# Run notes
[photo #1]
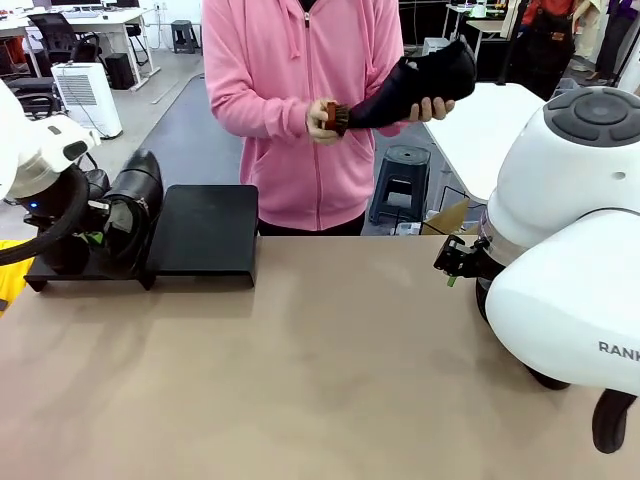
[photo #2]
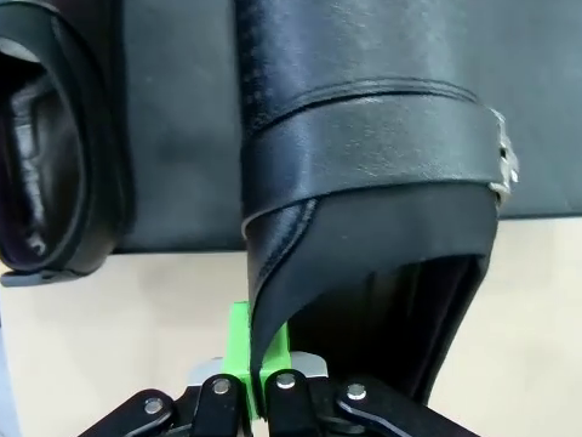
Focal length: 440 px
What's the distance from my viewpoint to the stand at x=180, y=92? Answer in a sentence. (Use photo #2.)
It's about 9.4 in away.

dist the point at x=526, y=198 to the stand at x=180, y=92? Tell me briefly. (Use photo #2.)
Estimated: 9.4 in.

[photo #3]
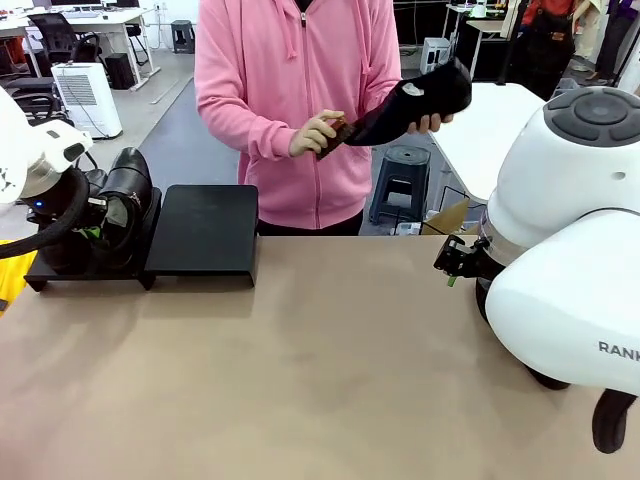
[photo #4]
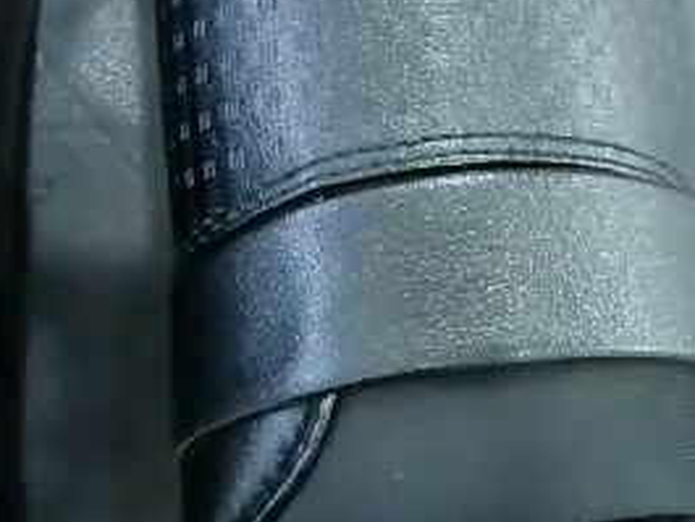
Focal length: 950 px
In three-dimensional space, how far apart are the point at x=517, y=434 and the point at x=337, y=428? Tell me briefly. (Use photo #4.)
0.8 in or so.

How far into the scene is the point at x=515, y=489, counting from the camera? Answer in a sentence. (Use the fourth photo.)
I'd say 4.0 in.

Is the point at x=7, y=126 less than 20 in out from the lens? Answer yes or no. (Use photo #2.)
Yes

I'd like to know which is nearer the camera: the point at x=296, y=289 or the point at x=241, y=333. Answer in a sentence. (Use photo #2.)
That would be the point at x=296, y=289.

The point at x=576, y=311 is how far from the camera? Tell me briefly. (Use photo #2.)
13.8 in, roughly.

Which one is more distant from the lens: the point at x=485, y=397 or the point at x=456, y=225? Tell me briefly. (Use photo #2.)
The point at x=485, y=397, I'd say.

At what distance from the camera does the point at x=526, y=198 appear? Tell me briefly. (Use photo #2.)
Depth: 10.9 in.

